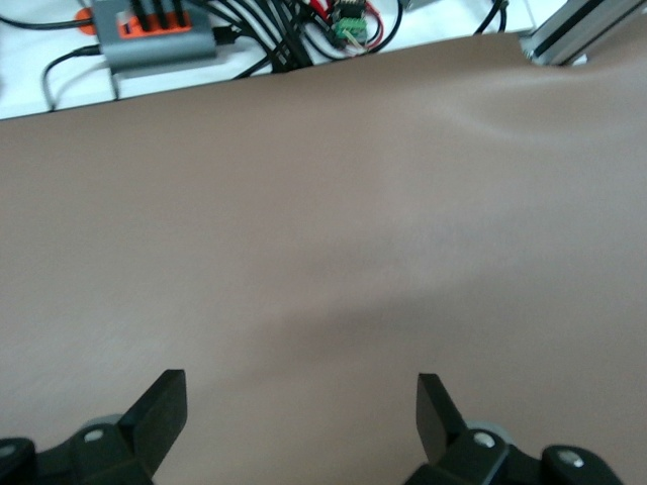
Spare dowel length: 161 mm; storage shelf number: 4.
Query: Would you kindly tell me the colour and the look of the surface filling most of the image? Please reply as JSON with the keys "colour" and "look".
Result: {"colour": "beige-brown", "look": "smooth, slightly shiny, with soft ripples"}
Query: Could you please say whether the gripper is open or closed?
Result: It is open.
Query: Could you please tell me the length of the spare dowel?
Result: 161 mm
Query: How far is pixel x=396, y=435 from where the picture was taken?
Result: 0.337 m.
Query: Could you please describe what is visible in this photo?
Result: Two black gripper fingers reach in from the bottom corners, in front of a mostly empty, smooth beige-brown surface. Along the top, beyond the edge of that surface, there is a grey device with an orange panel and black cables plugged in, a bundle of black cables, a small green component with red wires, and part of a metal bar at the right.
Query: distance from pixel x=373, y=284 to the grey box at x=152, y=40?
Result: 0.287 m.
